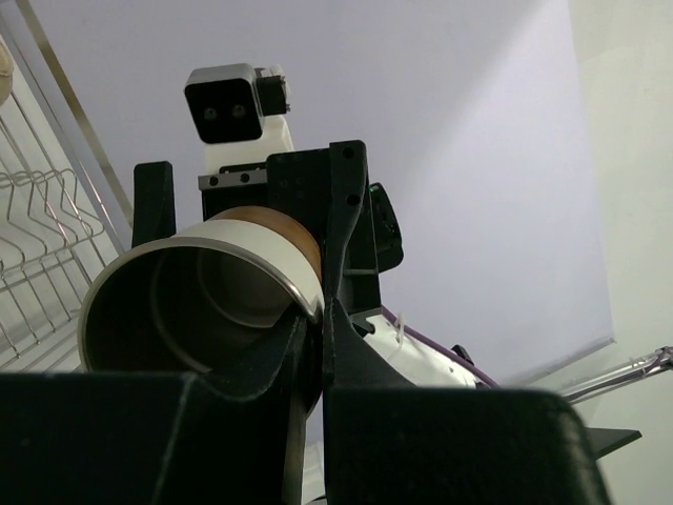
[request] Depth comparison between the spot at pixel (72, 321) and the spot at pixel (145, 145): which is farther? Answer in a sentence.
[reply] Of the spot at pixel (72, 321) and the spot at pixel (145, 145), the camera is farther from the spot at pixel (145, 145).
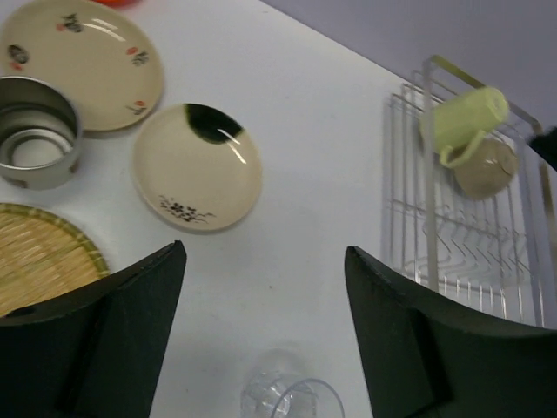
[request] Depth comparison between the spot at pixel (474, 277) and the spot at pixel (270, 323): which is farther? Answer in a sentence.
[reply] Of the spot at pixel (474, 277) and the spot at pixel (270, 323), the camera is farther from the spot at pixel (474, 277).
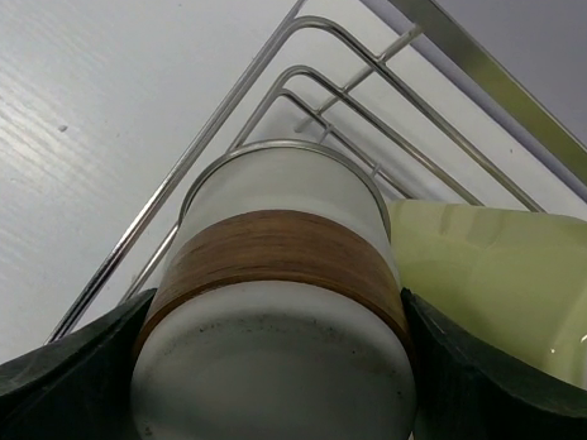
[request] Depth comparison between the spot at pixel (74, 92) and the spot at pixel (434, 392): which is farther? Answer in a sentence.
[reply] Of the spot at pixel (74, 92) and the spot at pixel (434, 392), the camera is farther from the spot at pixel (74, 92).
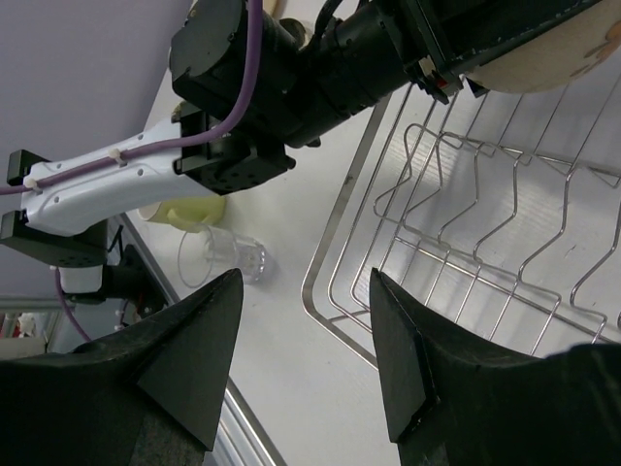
[request] Depth comparison between the spot at pixel (211, 422) and the spot at pixel (95, 40): which is farther? Answer in a sentence.
[reply] Of the spot at pixel (211, 422) and the spot at pixel (95, 40), the camera is farther from the spot at pixel (95, 40).
